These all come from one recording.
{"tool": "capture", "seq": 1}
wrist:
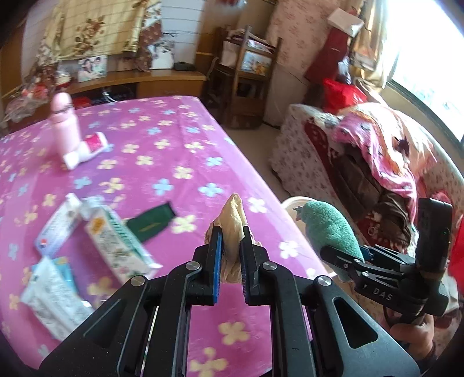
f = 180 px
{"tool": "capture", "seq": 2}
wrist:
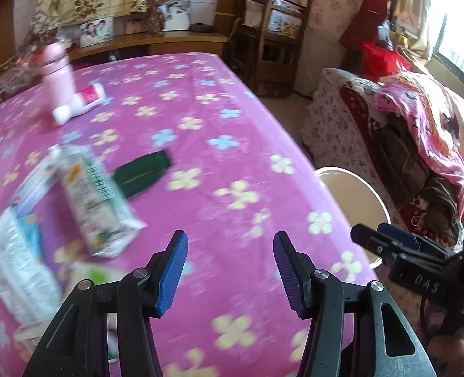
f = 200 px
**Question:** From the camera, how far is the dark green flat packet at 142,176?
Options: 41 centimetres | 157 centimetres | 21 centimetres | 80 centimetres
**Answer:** 21 centimetres

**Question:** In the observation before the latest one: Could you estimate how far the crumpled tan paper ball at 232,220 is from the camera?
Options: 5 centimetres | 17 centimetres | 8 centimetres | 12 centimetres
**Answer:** 12 centimetres

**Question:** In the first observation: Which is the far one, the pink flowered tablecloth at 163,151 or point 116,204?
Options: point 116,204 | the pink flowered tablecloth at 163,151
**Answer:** the pink flowered tablecloth at 163,151

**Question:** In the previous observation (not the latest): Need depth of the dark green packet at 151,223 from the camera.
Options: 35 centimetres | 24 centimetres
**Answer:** 24 centimetres

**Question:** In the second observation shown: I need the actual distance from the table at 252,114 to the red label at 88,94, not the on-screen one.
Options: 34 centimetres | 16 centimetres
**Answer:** 34 centimetres

